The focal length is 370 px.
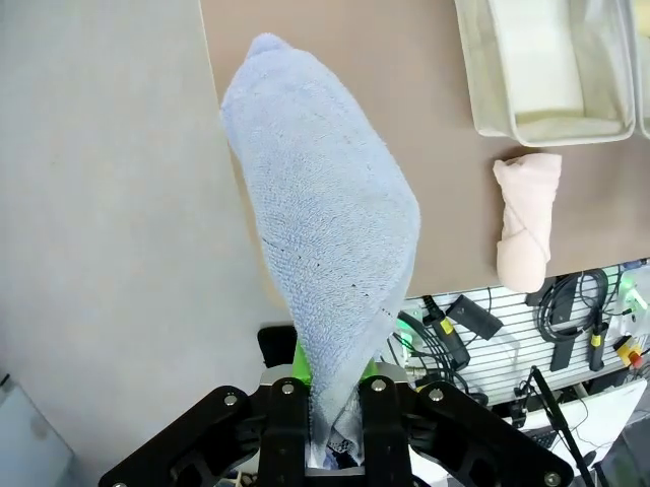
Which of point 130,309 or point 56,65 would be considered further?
point 130,309

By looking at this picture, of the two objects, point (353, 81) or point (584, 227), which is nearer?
point (353, 81)

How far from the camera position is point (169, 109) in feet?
4.39

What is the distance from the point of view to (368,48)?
46.6 centimetres

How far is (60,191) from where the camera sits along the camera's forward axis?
4.980 ft

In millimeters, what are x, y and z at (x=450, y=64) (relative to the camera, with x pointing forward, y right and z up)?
(467, 182, 265)

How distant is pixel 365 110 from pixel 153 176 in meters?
1.26

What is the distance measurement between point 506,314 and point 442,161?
48.5 centimetres

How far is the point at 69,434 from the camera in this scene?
8.398 ft

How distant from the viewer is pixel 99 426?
2.39 meters

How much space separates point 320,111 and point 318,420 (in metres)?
0.14

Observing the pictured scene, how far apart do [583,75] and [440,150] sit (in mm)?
284

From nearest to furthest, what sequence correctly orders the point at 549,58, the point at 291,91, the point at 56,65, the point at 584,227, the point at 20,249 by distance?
the point at 291,91, the point at 549,58, the point at 584,227, the point at 56,65, the point at 20,249

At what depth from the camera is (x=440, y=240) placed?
0.59m

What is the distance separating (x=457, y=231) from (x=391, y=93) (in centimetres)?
24.6

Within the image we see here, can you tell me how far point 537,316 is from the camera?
2.622 ft

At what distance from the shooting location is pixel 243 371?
1.91 metres

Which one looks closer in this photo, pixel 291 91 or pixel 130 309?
pixel 291 91

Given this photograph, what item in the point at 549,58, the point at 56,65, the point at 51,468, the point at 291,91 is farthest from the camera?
the point at 51,468

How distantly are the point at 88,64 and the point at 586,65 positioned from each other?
1.76m

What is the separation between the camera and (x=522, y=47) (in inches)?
17.27

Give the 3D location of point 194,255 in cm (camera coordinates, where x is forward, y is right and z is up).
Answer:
(161.5, -59.7, -3.6)

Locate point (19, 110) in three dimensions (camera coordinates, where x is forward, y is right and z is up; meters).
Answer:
(1.334, -1.586, 0.714)
